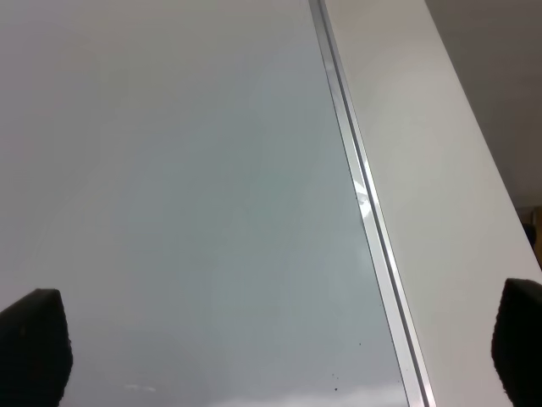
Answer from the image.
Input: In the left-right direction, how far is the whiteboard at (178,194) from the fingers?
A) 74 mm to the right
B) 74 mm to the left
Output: B
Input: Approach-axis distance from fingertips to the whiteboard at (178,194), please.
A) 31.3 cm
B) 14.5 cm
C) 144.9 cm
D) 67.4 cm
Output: A
